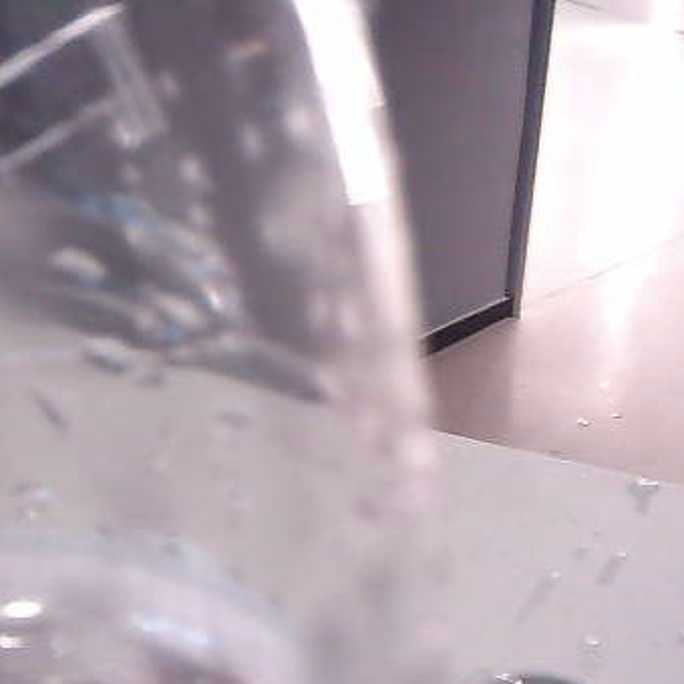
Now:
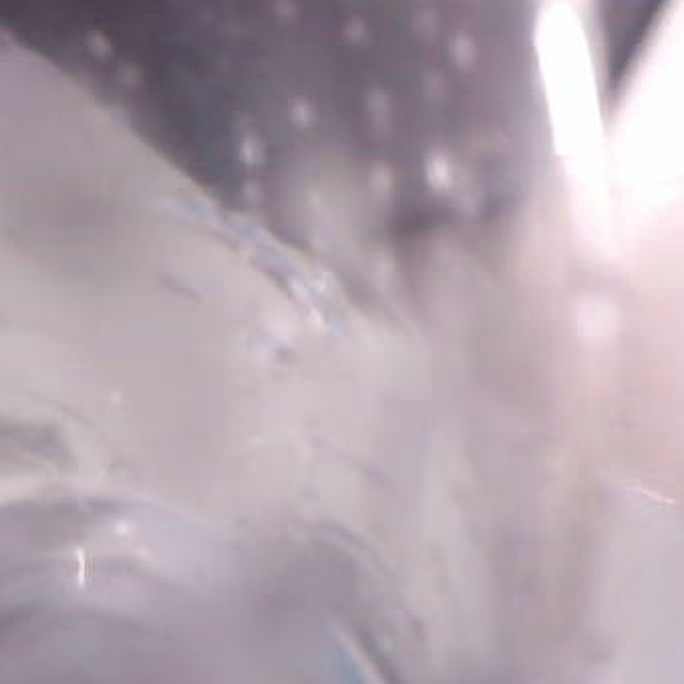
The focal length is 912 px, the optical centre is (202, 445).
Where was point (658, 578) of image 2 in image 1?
[489, 503]
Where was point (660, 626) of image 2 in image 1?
[492, 542]
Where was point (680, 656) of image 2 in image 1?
[515, 562]
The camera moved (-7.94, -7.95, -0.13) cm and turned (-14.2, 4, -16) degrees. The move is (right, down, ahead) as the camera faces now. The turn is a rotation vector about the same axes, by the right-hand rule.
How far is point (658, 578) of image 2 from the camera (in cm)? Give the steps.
In image 1: (489, 503)
Lens distortion: small
With the camera's turn undone = (489, 503) rotated by (14.2, -4, 16) degrees = (427, 347)
Parallax in x = 427 − 658 = -231 px
Pixels from centre = 427 − 202 = 225 px
Depth = (focal length × move right − pixels from centre × move ahead) ÷ parallax = (912 × (-7.94) − 225 × (-0.13)) ÷ (-231) = (-7241.28 − (-29.25)) ÷ (-231) = -7212.03 ÷ (-231) = 31.2 cm
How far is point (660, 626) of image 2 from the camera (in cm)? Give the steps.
In image 1: (492, 542)
Lens distortion: small
With the camera's turn undone = (492, 542) rotated by (14.2, -4, 16) degrees = (417, 384)
Parallax in x = 417 − 660 = -243 px
Pixels from centre = 417 − 202 = 215 px
Depth = (focal length × move right − pixels from centre × move ahead) ÷ parallax = (912 × (-7.94) − 215 × (-0.13)) ÷ (-243) = (-7241.28 − (-27.95)) ÷ (-243) = -7213.33 ÷ (-243) = 29.7 cm
